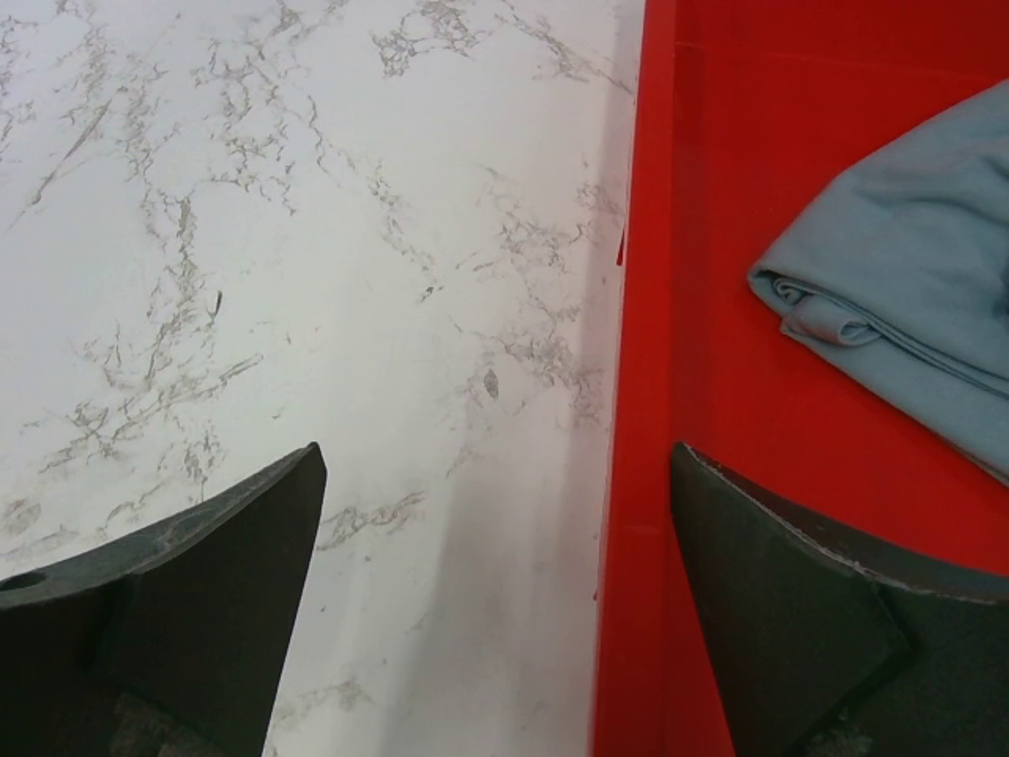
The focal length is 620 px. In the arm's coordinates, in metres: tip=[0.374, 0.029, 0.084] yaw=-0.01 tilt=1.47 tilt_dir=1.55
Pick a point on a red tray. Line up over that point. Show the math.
Red tray: pixel (765, 95)
Going straight down, the gripper lands at: (488, 565)
Offset right in the picture ≈ 0.159 m
Offset up in the picture ≈ 0.267 m
Picture right, in the arm's axes = (cos(yaw), sin(yaw)) = (cos(-0.01), sin(-0.01)) = (1.000, -0.010)
Picture up, in the arm's axes = (-sin(yaw), cos(yaw)) = (0.010, 1.000)
Move = offset right × picture right + offset up × picture up = 0.159 × (1.000, -0.010) + 0.267 × (0.010, 1.000) = (0.162, 0.265) m
Goal = tip + move = (0.374, 0.029) + (0.162, 0.265) = (0.536, 0.294) m
Distance to move = √(0.162² + 0.265²) = 0.311 m
Lined up to begin with (within 0.02 m)? 0.311 ≥ 0.02, so no
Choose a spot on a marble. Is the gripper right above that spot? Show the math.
Marble: pixel (300, 221)
Going straight down, the gripper lands at: (488, 565)
Offset right in the picture ≈ -0.091 m
Offset up in the picture ≈ 0.164 m
Picture right, in the arm's axes = (cos(yaw), sin(yaw)) = (cos(-0.01), sin(-0.01)) = (1.000, -0.010)
Picture up, in the arm's axes = (-sin(yaw), cos(yaw)) = (0.010, 1.000)
Move = offset right × picture right + offset up × picture up = -0.091 × (1.000, -0.010) + 0.164 × (0.010, 1.000) = (-0.089, 0.165) m
Goal = tip + move = (0.374, 0.029) + (-0.089, 0.165) = (0.285, 0.194) m
Distance to move = √((-0.089)² + 0.165²) = 0.187 m
Lined up (within 0.02 m)? 0.187 ≥ 0.02, so no
